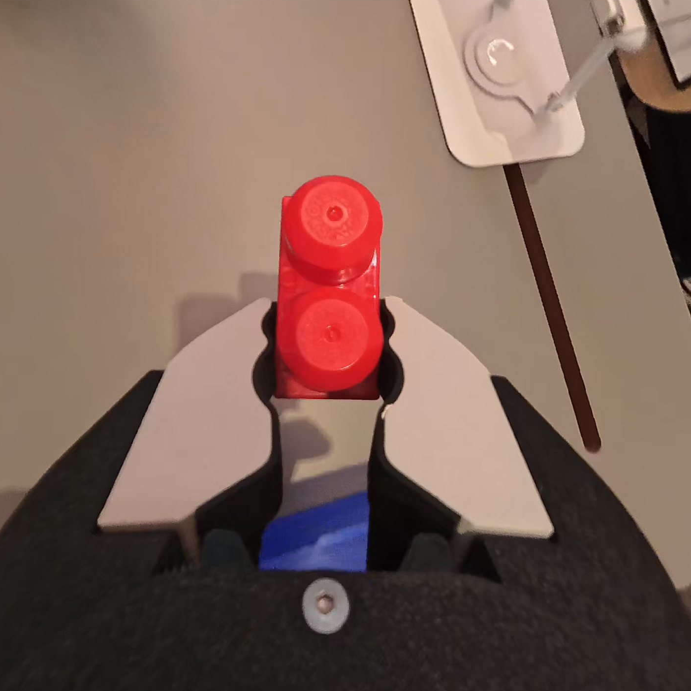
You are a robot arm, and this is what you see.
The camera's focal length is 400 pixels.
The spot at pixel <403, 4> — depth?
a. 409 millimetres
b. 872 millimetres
a.
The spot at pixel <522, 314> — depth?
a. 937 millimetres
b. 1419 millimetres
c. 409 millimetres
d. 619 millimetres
c.
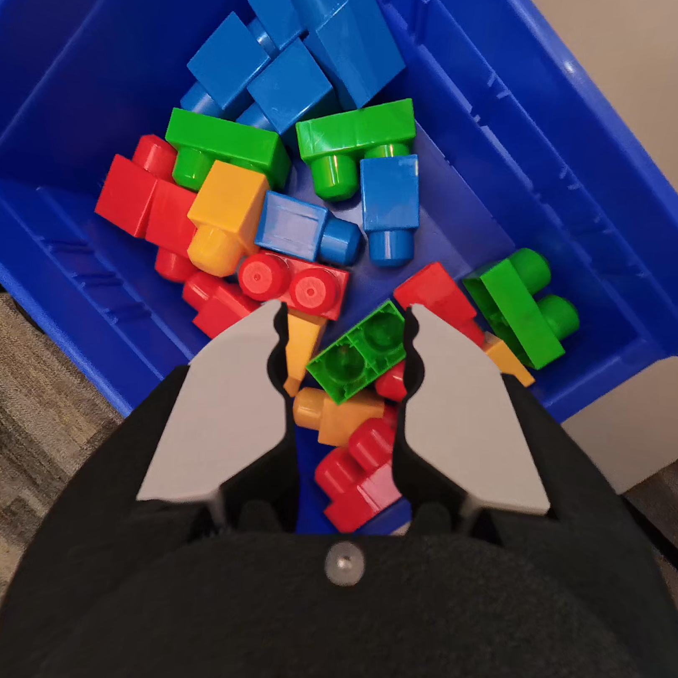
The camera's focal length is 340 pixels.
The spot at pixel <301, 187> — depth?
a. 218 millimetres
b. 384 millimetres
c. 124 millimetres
a.
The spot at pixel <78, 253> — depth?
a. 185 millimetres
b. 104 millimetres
a.
